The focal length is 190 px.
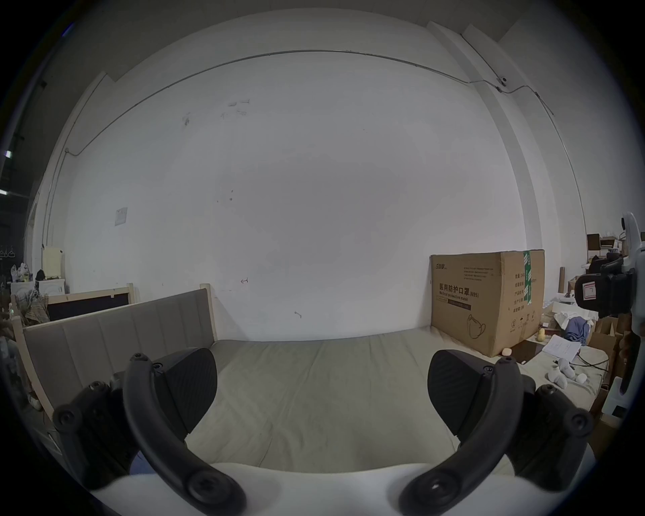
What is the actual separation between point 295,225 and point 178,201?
3.075 feet

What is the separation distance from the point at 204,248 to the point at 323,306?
882 mm

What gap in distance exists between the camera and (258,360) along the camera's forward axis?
0.84 meters

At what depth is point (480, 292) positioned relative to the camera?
71.1 cm

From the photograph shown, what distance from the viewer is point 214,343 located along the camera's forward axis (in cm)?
102.4

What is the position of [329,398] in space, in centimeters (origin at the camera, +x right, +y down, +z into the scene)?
(2.2, 48.8, 55.5)

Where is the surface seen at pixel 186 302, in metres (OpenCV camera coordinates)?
(-0.721, 0.229, 0.830)

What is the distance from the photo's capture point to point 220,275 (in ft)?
3.71

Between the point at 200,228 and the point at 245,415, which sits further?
the point at 200,228

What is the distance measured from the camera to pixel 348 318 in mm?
1157

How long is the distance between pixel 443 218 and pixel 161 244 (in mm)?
2104

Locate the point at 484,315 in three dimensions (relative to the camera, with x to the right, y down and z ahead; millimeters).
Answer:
(771, 270, 673)

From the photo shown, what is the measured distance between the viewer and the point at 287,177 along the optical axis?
1.16m

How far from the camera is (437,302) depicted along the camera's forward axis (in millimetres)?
1110

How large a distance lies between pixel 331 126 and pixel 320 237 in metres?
0.83

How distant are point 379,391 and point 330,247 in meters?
0.83

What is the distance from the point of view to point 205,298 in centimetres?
103.6

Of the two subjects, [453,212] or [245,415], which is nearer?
[245,415]

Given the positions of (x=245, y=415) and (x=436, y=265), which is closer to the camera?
(x=245, y=415)

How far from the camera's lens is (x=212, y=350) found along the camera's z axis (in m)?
0.91

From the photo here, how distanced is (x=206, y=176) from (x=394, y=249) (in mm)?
1413
